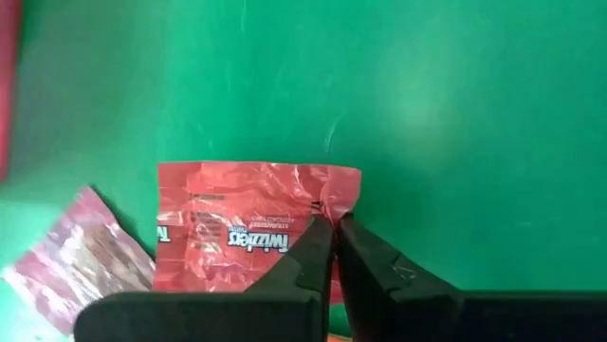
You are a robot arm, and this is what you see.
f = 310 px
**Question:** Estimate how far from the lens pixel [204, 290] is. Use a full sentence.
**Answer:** The depth of pixel [204, 290] is 12.0 centimetres.

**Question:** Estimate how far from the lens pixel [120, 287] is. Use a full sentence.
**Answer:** The depth of pixel [120, 287] is 14.3 centimetres.

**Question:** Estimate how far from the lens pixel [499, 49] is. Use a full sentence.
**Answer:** The depth of pixel [499, 49] is 11.3 centimetres.

